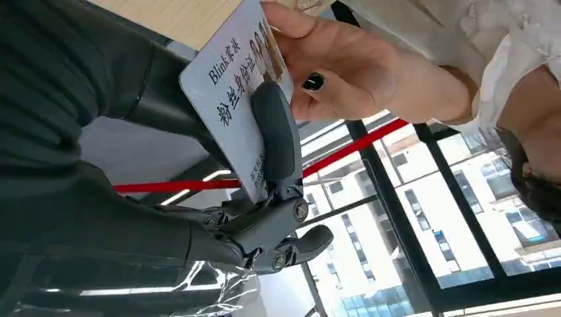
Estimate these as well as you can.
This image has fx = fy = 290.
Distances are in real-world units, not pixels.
So how far is point (379, 232) from point (533, 265)? No need to be exact. Answer in a sentence.
Taking depth into account, point (379, 232) and point (533, 265) are 1.4 m apart.
Roughly how far is point (181, 148) from point (351, 260) in the actual scene? No need to be exact. Answer in a sentence.
From point (181, 148) to point (351, 260) it is 2.5 m.
Which sits further from the lens, point (382, 236) or point (533, 265)? Answer in a sentence.
Looking at point (533, 265) and point (382, 236), the one further back is point (382, 236).
For my depth test, please say which of point (181, 148) and point (321, 210) is the farther object. Answer in a sentence.
Seen from the camera, of point (181, 148) and point (321, 210) the further one is point (321, 210).
